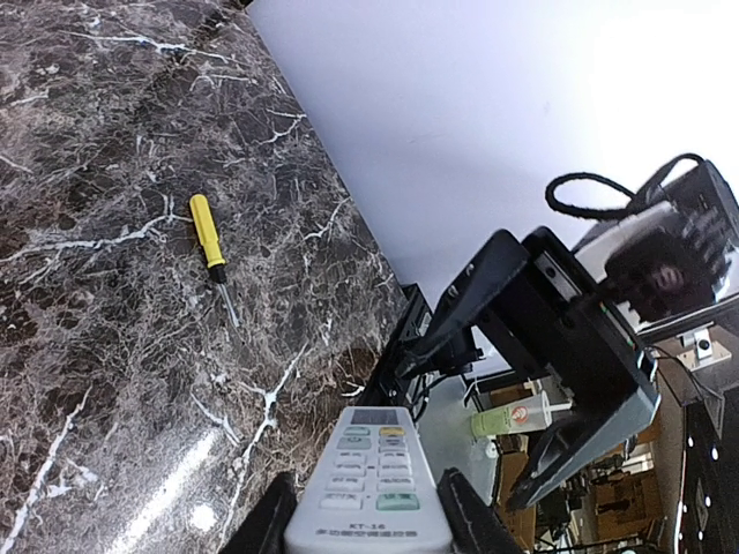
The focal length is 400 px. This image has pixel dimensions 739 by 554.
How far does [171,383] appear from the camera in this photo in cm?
31.5

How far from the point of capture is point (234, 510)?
0.315 meters

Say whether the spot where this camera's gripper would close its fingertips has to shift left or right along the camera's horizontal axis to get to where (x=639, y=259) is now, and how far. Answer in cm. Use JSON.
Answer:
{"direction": "right", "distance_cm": 10.7}

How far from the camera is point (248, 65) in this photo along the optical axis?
1.875 feet

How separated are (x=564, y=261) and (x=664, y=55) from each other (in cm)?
64.3

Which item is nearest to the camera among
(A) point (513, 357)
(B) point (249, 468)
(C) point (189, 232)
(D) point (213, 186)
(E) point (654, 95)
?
(A) point (513, 357)

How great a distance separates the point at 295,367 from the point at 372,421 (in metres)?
0.307

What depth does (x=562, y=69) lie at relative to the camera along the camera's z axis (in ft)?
1.829

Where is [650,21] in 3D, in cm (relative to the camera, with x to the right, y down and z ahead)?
(50.4, -44.5, 45.3)

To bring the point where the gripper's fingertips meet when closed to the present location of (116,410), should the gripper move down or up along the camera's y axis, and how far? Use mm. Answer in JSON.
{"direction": "down", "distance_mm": 50}

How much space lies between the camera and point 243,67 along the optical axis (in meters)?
0.556

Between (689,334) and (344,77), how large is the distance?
897 millimetres

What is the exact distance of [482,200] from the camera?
71.3 cm

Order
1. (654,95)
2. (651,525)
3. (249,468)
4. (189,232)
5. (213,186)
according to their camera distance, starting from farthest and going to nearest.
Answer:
(651,525) → (654,95) → (213,186) → (189,232) → (249,468)

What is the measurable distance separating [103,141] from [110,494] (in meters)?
0.318

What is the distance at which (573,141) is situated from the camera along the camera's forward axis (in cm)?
60.5

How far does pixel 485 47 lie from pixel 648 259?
0.622 metres

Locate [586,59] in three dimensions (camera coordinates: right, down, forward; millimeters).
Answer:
(390, -378, 534)

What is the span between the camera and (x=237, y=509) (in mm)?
317

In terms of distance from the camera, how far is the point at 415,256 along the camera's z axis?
2.653ft

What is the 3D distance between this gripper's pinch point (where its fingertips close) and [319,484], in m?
0.013

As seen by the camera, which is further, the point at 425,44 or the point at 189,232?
the point at 425,44

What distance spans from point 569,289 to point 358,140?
63.7 cm

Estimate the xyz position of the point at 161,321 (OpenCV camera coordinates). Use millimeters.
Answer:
(-179, 39, 326)

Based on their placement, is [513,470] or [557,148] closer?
[557,148]

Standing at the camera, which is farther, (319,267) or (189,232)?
(319,267)

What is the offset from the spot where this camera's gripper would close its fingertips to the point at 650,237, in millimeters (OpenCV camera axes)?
(104, -69, 25)
